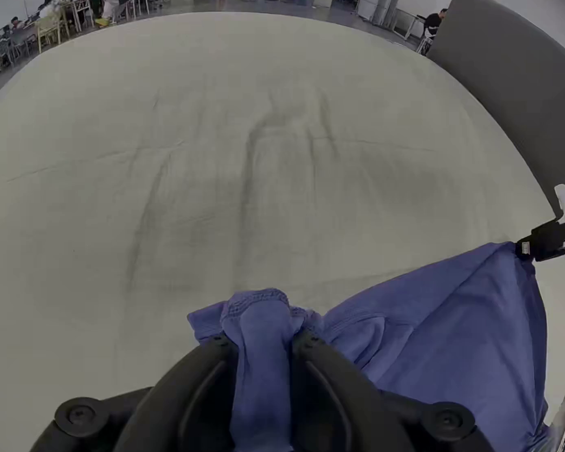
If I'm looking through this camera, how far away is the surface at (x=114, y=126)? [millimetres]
234 mm
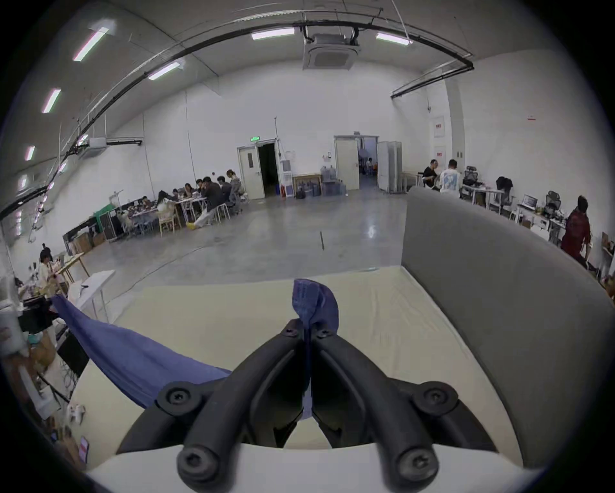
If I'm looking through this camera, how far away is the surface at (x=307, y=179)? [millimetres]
6053 mm
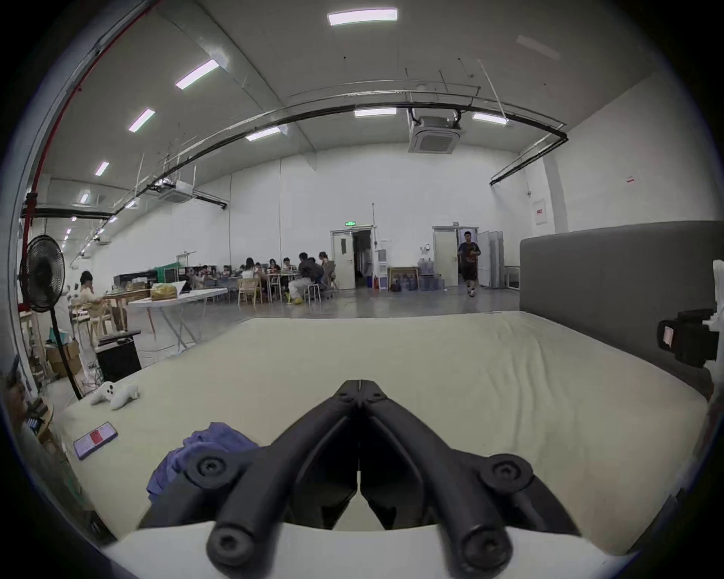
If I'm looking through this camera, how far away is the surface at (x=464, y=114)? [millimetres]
4495 mm
